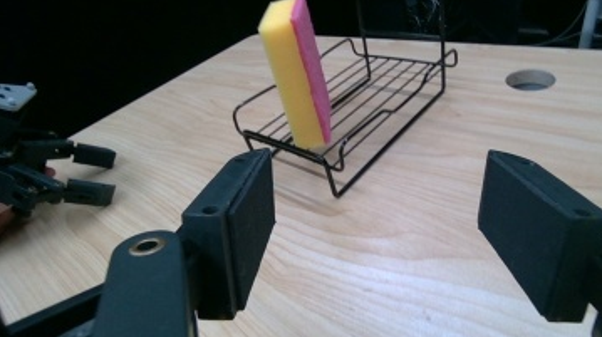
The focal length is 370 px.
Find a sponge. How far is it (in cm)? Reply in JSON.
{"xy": [285, 29], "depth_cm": 25.0}
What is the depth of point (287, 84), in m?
0.28
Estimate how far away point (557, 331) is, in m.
0.20
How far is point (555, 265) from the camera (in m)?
0.07
